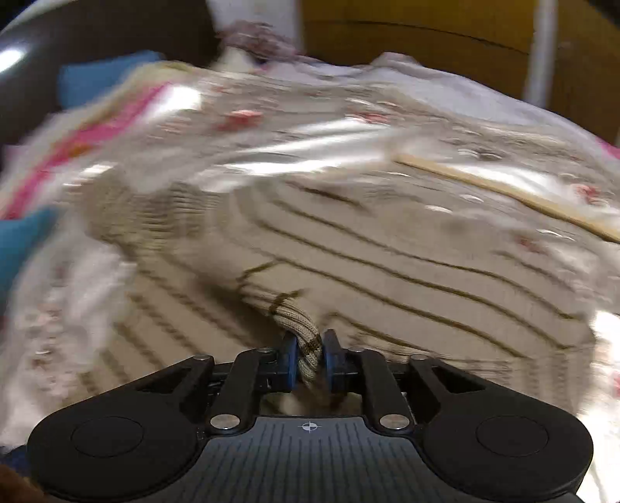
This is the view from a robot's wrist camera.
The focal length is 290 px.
Of pixel (506,382) and pixel (345,357), the lower depth value goes to pixel (345,357).
The z-distance from the camera to pixel (415,44) is 1375 millimetres.
Pixel (156,101) sits 548 millimetres from the camera.
The image puts pixel (140,368) at a depth of 167 millimetres.
The Euclidean distance from pixel (89,215) to pixel (140,368) measures 248 millimetres.
The image puts pixel (89,215) at a depth of 287 millimetres.
The image puts pixel (309,95) at a depth of 523 millimetres.
The distance of pixel (156,101) from pixel (309,95) is about 380 millimetres.
